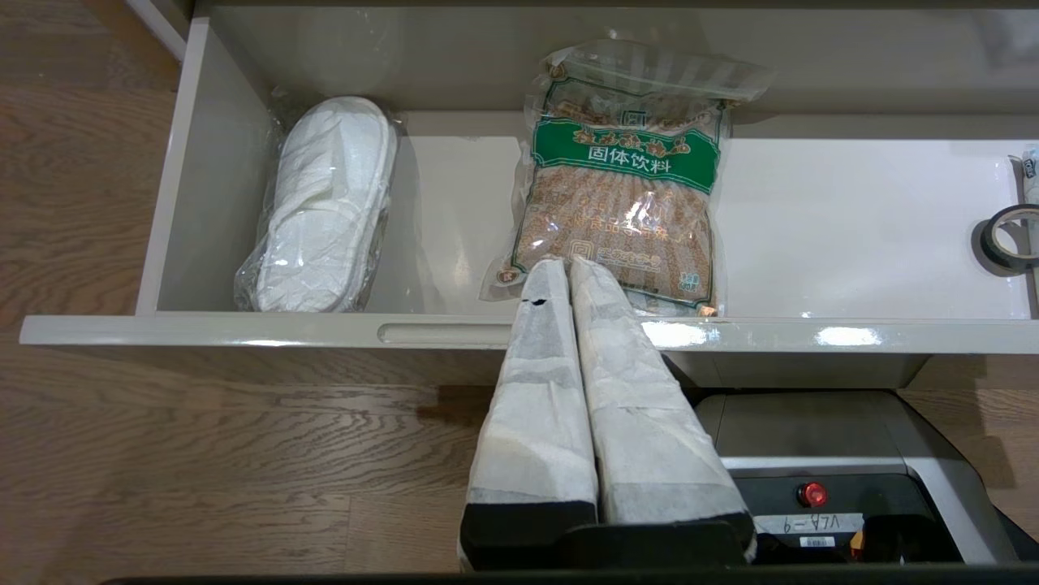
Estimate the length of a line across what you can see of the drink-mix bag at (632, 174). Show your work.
True span ≈ 19.0 cm
Edge pixels: (528, 156), (712, 189)
Span in pixels = √((712 − 528)² + (189 − 156)²) = 187 px
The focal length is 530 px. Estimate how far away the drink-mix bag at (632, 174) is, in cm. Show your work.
Distance from the camera = focal length × true span / span in pixels = 530 × 19.0 / 187 = 53.9 cm
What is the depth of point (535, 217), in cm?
51.8
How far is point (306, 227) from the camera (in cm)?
46.7
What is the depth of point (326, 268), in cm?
44.2
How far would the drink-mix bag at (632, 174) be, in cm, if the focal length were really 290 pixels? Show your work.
Distance from the camera = focal length × true span / span in pixels = 290 × 19.0 / 187 = 29.5 cm
